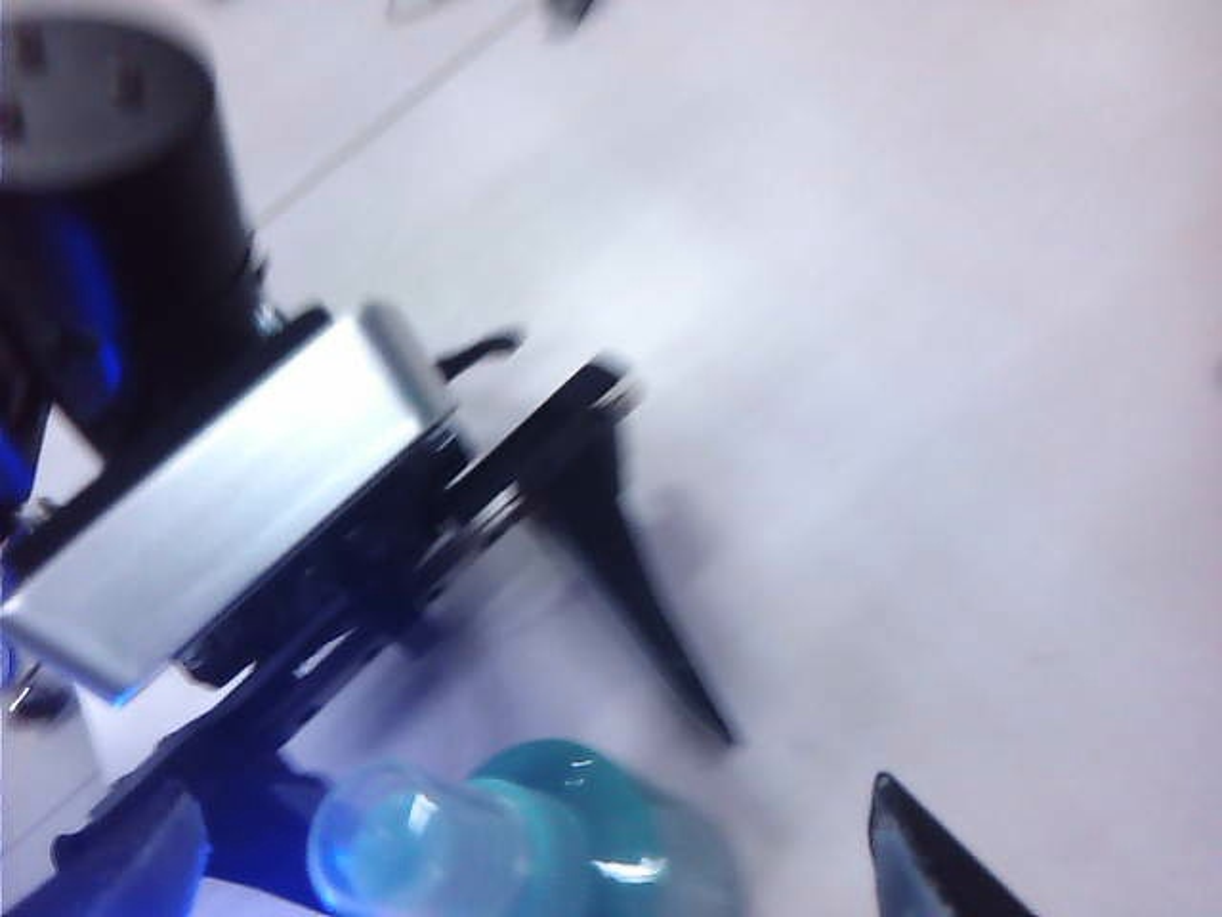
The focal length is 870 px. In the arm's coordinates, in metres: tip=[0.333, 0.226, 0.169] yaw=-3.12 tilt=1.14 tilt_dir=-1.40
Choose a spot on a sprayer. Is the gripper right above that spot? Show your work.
Sprayer: pixel (621, 841)
Going straight down, the gripper lands at: (764, 914)
Gap right in the picture ≈ -0.012 m
Gap up in the picture ≈ 0.005 m
Picture right, in the arm's axes = (cos(yaw), sin(yaw)) = (cos(-3.12), sin(-3.12)) = (-1.000, -0.022)
Picture up, in the arm's axes = (-sin(yaw), cos(yaw)) = (0.022, -1.000)
Move = gap right * picture right + gap up * picture up = -0.012 * (-1.000, -0.022) + 0.005 * (0.022, -1.000) = (0.012, -0.005) m
New position = tip + move = (0.333, 0.226) + (0.012, -0.005) = (0.345, 0.221) m
Distance to move = sqrt(0.012^2 + (-0.005)^2) = 0.013 m
Lined up (within 0.02 m)? 0.013 < 0.02, so yes
